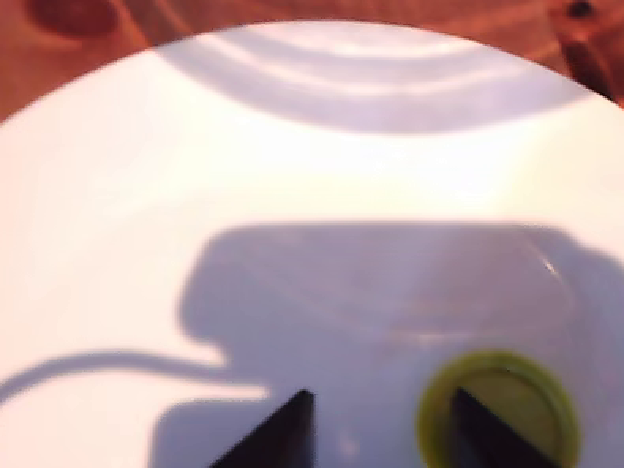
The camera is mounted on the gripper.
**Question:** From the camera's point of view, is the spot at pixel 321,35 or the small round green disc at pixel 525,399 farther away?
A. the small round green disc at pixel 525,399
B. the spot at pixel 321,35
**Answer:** B.

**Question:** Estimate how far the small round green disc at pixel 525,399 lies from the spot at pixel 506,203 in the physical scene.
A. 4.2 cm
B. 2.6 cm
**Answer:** A.

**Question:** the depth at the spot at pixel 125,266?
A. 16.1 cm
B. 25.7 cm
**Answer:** A.

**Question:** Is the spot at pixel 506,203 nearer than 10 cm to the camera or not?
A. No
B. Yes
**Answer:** A.

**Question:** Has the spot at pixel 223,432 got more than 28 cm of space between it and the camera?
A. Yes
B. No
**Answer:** B.

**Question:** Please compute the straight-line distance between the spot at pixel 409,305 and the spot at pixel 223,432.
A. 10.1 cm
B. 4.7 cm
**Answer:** B.

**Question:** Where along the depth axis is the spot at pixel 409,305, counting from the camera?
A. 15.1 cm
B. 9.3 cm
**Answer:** A.

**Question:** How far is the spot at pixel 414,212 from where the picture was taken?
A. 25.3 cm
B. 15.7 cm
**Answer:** B.

